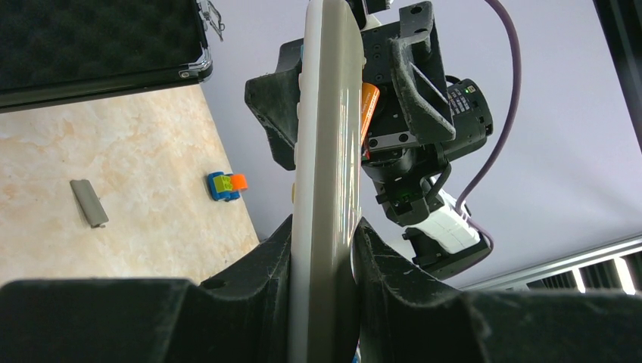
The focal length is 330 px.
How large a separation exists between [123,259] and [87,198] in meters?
0.085

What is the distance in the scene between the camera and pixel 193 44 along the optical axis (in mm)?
268

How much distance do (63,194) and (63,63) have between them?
0.539ft

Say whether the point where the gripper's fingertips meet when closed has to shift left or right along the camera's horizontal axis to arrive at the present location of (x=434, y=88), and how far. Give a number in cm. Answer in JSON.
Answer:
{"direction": "right", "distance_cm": 6.1}

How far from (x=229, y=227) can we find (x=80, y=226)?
347 millimetres

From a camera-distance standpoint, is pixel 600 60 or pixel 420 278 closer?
pixel 420 278

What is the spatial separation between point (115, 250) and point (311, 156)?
393mm

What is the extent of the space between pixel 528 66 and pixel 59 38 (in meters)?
0.881

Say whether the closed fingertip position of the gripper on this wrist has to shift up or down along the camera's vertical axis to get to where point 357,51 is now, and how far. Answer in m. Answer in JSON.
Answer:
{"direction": "up", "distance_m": 0.070}

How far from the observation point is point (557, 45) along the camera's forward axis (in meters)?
0.762

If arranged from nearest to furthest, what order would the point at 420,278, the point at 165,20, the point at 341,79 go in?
the point at 420,278 → the point at 341,79 → the point at 165,20

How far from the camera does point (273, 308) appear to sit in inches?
2.73

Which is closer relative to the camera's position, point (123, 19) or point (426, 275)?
point (426, 275)

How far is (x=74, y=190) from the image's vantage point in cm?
36.4

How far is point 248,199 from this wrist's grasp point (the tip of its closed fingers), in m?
0.755

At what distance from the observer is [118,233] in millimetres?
404

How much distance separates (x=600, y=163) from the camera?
781 mm

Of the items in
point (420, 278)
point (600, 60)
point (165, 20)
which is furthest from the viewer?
point (600, 60)

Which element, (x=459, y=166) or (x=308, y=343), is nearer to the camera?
(x=308, y=343)

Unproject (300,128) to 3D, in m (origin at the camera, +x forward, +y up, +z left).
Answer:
(0.106, 0.017, 0.008)

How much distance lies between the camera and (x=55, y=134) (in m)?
0.366

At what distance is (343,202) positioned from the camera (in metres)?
0.102

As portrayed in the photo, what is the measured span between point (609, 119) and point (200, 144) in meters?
0.947

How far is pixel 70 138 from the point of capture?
15.11 inches

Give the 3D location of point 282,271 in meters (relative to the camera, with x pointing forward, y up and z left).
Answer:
(0.086, -0.024, 0.011)

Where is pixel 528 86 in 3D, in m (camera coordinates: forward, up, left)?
(0.778, 0.229, -0.486)

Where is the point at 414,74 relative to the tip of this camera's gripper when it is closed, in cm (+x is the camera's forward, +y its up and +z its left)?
(2.1, 7.5, -4.6)
